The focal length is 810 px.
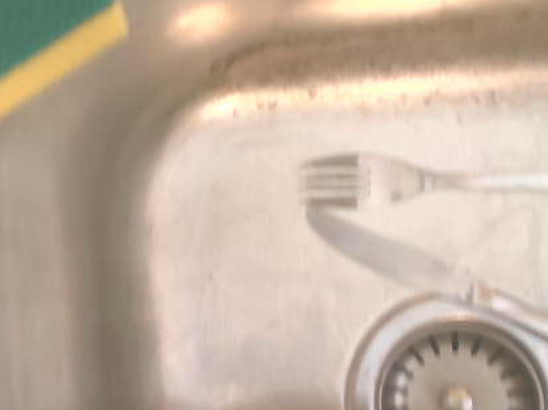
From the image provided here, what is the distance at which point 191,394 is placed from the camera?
1.312 ft

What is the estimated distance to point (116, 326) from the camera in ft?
1.30

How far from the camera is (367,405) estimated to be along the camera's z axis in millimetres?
408

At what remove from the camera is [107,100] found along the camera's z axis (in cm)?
40.2

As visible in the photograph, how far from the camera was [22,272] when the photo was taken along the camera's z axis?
1.294 ft

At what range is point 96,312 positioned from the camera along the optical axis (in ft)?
1.30

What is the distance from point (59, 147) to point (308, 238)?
0.13 meters

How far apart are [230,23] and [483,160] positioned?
0.15 m

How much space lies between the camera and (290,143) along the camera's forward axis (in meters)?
0.41

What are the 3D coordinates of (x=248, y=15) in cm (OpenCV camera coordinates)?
(-1.3, -9.6, 41.0)

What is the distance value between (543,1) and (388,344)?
0.626ft

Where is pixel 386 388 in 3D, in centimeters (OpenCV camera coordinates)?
(5.6, 9.2, 40.8)

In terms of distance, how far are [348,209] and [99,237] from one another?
12.6 centimetres

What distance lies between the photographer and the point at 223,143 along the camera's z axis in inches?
15.99

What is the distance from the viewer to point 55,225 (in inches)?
15.65

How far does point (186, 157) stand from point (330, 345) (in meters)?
0.12

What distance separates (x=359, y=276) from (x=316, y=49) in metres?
0.12

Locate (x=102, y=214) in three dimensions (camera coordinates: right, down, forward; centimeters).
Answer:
(-8.6, 0.5, 39.9)
